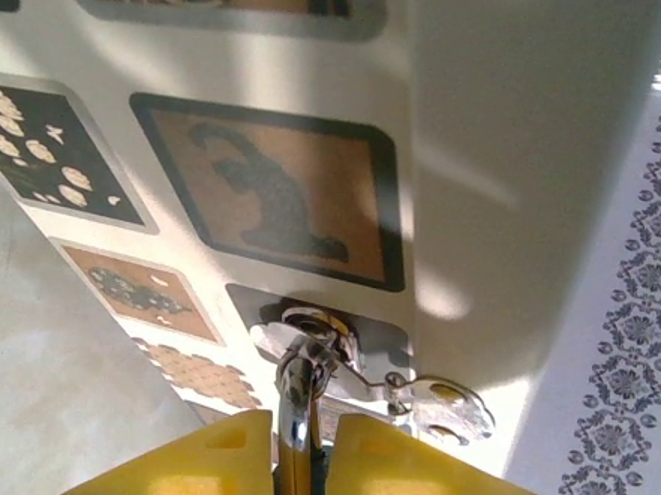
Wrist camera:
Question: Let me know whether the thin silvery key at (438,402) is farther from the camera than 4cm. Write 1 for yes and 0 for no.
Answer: 1

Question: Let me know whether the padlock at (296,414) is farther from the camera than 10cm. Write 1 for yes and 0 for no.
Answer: 0

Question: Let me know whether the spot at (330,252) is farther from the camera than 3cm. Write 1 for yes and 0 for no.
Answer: 1

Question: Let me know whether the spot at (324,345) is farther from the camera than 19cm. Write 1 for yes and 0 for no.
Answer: 0

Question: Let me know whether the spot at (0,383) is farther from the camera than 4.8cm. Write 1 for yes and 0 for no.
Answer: 1

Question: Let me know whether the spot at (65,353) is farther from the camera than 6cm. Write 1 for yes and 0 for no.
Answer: 1

